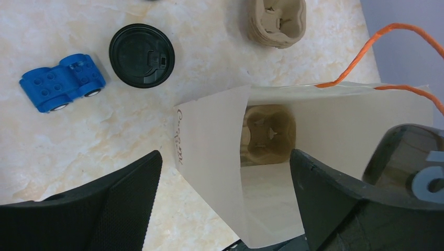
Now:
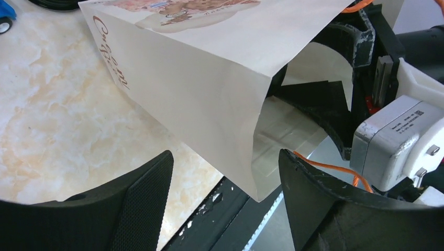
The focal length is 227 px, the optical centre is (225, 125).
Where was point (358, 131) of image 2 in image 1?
moved
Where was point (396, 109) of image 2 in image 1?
out of view
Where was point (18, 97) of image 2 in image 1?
[83, 145]
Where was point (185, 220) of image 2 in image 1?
out of view
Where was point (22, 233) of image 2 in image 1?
on the gripper
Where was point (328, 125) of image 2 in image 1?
moved
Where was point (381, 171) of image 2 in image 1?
moved
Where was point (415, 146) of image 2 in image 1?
out of view
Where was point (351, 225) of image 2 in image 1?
on the gripper
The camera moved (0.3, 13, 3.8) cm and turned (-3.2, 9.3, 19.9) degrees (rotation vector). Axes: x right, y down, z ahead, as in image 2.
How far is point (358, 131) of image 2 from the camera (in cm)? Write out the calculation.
In image 1: it moved, so can't triangulate
Depth by eye ≈ 12.1 cm
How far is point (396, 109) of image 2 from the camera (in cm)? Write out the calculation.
In image 1: out of view, so can't triangulate
Depth by eye ≈ 12.1 cm
